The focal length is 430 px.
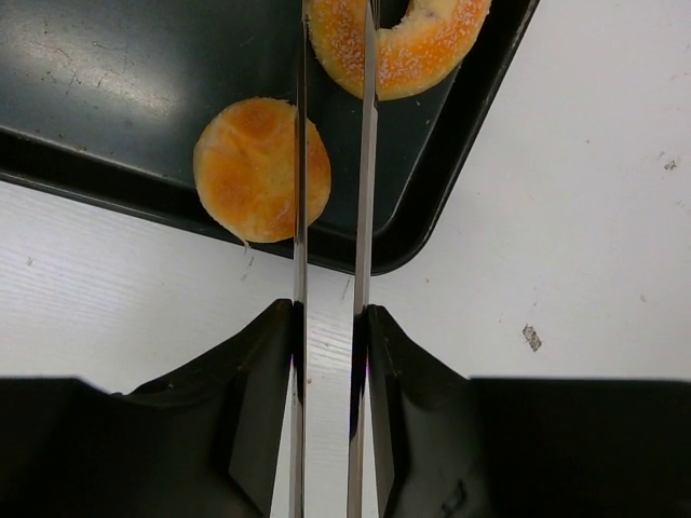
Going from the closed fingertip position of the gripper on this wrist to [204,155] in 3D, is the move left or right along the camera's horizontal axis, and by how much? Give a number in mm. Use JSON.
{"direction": "left", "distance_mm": 56}

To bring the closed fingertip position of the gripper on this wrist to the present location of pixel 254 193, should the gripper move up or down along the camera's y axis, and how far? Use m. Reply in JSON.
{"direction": "up", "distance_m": 0.048}

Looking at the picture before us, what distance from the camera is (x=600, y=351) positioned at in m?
0.38

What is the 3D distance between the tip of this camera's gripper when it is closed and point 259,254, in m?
0.11

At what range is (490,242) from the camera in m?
0.29

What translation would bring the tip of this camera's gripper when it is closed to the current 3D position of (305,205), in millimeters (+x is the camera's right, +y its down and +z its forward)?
(-13, -43, 47)

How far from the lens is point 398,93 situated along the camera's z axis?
8.00 inches

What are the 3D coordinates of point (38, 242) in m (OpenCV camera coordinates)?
(-0.156, -0.011, 0.213)

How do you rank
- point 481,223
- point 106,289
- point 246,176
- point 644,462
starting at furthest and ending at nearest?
point 481,223 > point 106,289 > point 246,176 > point 644,462

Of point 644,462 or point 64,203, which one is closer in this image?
point 644,462

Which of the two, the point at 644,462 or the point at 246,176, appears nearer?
the point at 644,462

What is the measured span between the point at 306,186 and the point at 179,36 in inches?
3.60

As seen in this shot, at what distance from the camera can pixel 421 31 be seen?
7.57 inches

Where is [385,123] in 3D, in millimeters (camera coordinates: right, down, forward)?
(23, -79, 240)

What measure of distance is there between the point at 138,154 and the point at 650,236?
14.74 inches

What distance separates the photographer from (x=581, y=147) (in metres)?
0.29

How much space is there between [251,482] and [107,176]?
17.7cm

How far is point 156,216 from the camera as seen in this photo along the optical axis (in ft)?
0.66

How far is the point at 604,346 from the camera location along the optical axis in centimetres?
37.7

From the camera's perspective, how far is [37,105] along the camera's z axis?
190 mm

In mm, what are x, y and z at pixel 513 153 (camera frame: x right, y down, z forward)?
(108, -71, 273)

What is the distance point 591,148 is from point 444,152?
4.81 inches

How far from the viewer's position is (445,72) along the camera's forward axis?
0.21 m

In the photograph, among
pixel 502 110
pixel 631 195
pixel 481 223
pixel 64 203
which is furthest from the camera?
pixel 631 195

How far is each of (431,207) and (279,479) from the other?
23.5cm

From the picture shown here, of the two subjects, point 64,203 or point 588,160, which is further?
point 588,160

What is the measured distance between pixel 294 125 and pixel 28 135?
123 mm
